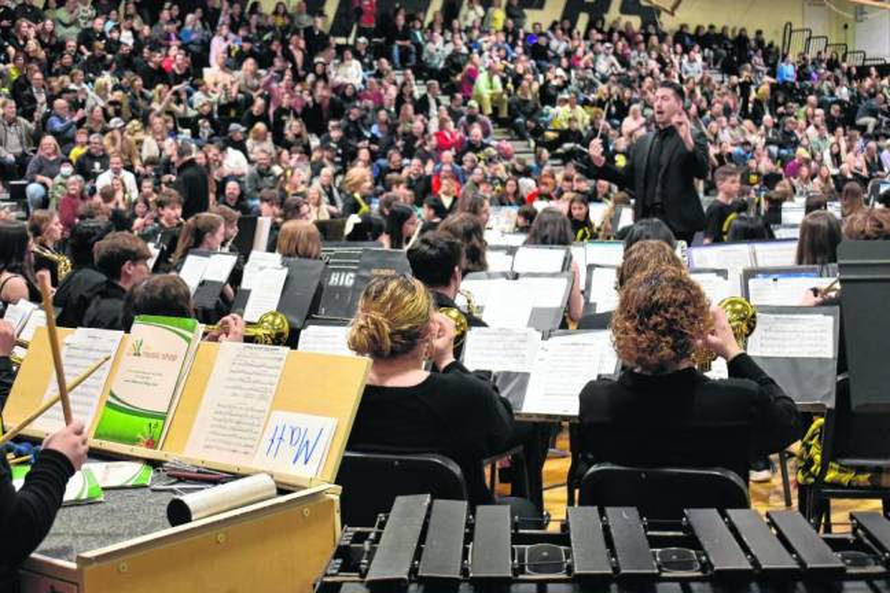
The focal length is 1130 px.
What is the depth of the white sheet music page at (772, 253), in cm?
632.0
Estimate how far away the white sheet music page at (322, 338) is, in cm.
462.1
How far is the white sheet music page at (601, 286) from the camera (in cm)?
594.5
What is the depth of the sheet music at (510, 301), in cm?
555.1
